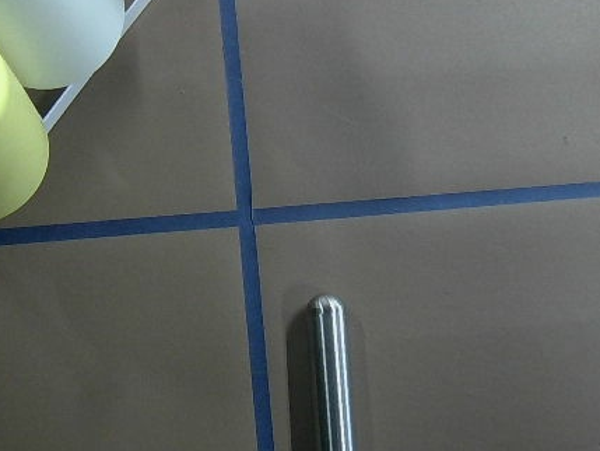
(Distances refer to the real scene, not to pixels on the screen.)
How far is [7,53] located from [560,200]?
0.32 metres

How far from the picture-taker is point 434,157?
405 mm

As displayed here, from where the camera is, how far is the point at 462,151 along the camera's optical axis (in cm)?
40.7

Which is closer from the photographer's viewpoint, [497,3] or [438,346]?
[438,346]

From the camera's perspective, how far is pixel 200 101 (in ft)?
1.30

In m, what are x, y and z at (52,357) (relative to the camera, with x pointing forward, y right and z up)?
(0.371, -0.143, -0.076)

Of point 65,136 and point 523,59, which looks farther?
point 523,59

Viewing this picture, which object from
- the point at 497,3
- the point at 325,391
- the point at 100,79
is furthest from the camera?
the point at 497,3

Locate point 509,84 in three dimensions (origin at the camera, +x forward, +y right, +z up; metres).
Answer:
(0.414, 0.131, 0.088)

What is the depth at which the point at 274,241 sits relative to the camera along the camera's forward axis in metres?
0.39

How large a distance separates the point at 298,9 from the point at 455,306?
20.6cm

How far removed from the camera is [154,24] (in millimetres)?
400

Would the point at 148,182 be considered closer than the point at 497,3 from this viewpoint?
Yes

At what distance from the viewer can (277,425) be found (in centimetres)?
37.7

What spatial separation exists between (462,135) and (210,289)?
181 millimetres

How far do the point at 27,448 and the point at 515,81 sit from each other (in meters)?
0.37

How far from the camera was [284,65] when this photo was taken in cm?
40.4

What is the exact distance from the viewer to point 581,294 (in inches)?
15.82

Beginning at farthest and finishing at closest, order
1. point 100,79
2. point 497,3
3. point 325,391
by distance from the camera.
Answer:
point 497,3 > point 100,79 > point 325,391

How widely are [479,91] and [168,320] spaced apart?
0.24m

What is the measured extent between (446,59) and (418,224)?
10.5 cm

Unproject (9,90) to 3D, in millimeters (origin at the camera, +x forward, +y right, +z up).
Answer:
(245, -108, 50)

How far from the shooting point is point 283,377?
381 millimetres
